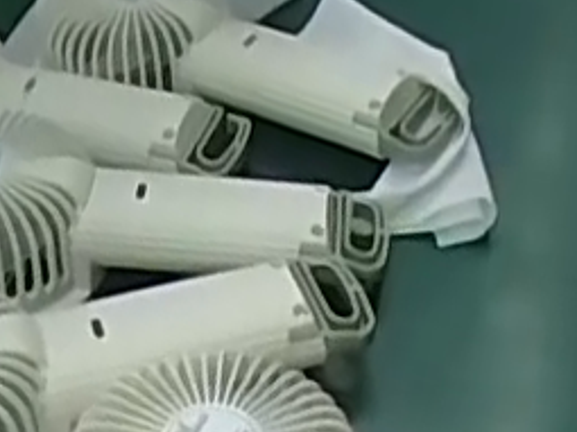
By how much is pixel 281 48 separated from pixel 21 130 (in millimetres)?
108

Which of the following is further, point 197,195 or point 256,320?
point 197,195

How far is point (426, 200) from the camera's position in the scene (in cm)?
45.9

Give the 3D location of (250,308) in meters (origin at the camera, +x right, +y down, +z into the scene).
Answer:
(-0.012, 0.029, 0.401)

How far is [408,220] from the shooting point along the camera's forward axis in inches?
18.03

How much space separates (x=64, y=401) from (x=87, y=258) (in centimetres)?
7.4

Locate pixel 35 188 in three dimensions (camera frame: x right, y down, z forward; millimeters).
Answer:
(-85, -9, 423)

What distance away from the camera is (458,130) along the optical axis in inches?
18.79

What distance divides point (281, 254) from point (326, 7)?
18.8cm

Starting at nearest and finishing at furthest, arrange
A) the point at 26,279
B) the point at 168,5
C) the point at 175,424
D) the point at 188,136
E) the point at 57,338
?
the point at 175,424 < the point at 57,338 < the point at 26,279 < the point at 188,136 < the point at 168,5

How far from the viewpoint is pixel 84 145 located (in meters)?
0.461

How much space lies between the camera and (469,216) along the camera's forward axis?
0.456 meters

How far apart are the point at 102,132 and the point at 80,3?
0.069 metres

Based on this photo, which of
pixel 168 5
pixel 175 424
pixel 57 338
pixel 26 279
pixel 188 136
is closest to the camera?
pixel 175 424

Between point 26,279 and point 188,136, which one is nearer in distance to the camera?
point 26,279

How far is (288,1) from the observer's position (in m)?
0.587

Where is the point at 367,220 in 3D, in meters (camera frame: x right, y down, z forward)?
(0.028, 0.002, 0.456)

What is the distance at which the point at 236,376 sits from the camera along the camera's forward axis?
1.241 feet

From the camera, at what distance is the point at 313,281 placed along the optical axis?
419 mm

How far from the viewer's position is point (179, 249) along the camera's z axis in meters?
0.432

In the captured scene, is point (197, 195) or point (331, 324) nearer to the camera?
point (331, 324)

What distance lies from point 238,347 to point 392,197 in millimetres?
100

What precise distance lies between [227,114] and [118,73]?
0.157 ft
